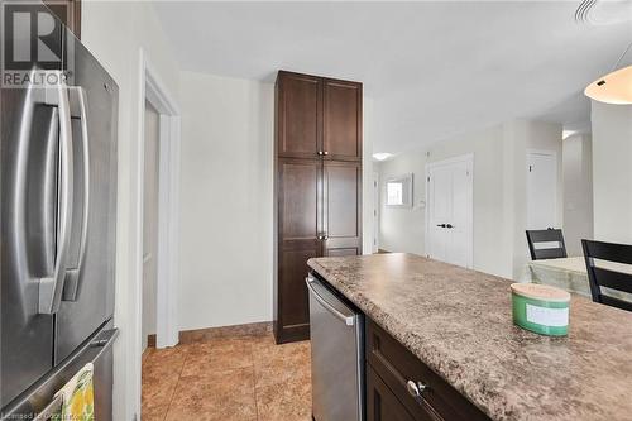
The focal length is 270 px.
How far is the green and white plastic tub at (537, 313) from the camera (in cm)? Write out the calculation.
Edge pixels: (511, 308), (569, 308)
Actual size ≈ 13.5 cm
Apparent size = 569 − 511 = 58 px
Depth = focal length × actual size / apparent size = 270 × 13.5 / 58 = 62.8 cm
